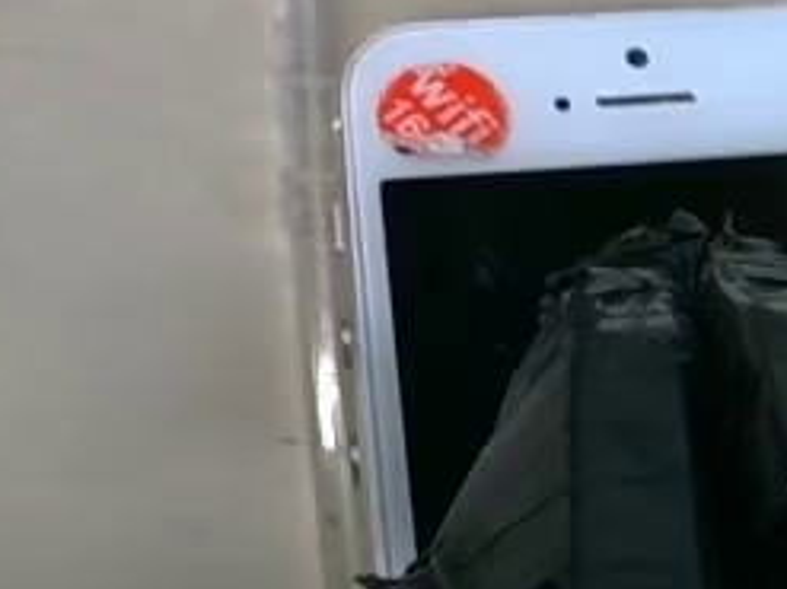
Input: From this photo, how wide is the small red round sticker near (438, 109)?
Output: 1.2 cm
Input: For this image, determine the depth of the white smartphone near (511, 144).
Output: 11.4 cm
